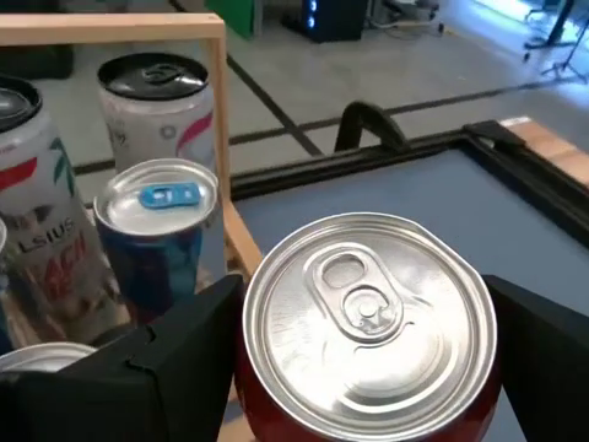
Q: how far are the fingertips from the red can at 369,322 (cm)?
2.5
